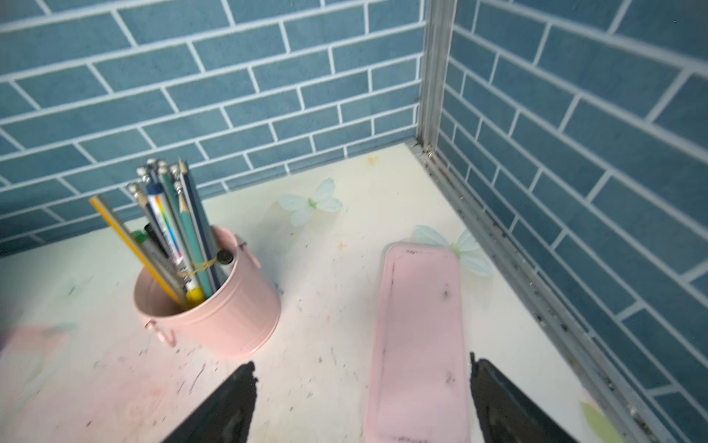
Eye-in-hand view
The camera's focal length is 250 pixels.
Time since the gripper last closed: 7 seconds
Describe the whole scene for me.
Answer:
A light tabletop with a faint floral and insect pattern sits in a corner between two brick-patterned walls. A bucket-like holder full of pencils and pens stands on the left, and a flat, rounded rectangular item lies to the right. Two dark gripper tips show at the bottom edge.
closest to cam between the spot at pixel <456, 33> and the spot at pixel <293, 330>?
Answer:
The spot at pixel <293, 330> is in front.
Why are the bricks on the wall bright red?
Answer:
They aren't red; they're blue-grey.
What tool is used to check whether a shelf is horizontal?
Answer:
A spirit level
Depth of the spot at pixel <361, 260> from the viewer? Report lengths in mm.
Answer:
About 356 mm.
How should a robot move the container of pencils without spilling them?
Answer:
Grip it firmly by the rim or sides, keep it upright and move it slowly.
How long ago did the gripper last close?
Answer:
7 seconds ago
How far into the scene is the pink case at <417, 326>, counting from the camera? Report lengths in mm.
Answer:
Around 266 mm.
